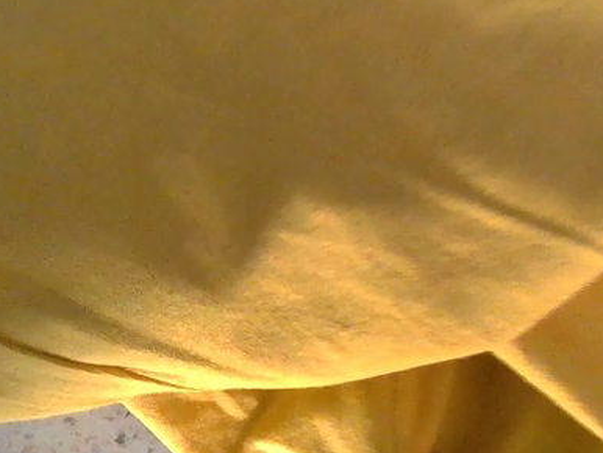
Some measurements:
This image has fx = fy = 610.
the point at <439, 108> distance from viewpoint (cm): 10.9
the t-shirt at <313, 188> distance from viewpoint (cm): 10.5
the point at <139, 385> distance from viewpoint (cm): 11.6
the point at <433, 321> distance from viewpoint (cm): 10.9
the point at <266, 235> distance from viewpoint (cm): 10.5
